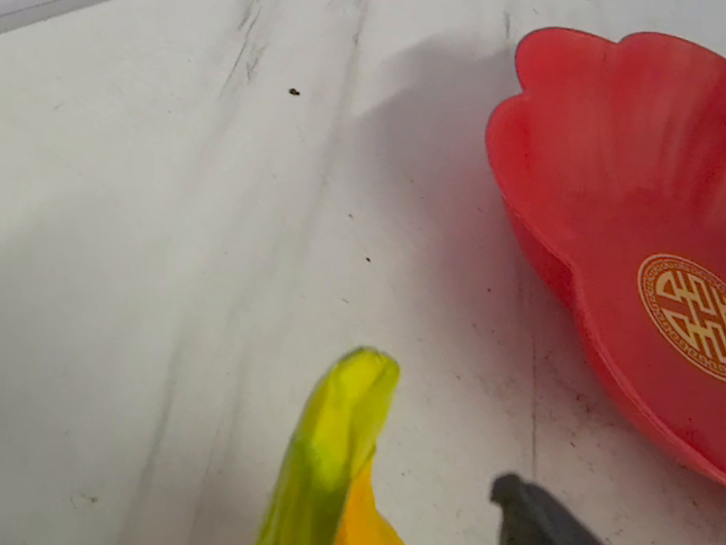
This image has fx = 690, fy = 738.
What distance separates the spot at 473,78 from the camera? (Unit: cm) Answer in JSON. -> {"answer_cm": 39.6}
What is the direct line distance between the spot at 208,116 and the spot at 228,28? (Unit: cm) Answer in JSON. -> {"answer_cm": 6.4}
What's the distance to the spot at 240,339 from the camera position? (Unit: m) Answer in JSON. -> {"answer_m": 0.249}
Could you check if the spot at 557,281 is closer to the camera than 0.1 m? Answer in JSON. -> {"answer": false}
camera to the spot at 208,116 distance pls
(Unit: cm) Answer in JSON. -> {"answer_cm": 29.8}
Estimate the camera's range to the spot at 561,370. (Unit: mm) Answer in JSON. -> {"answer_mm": 303}
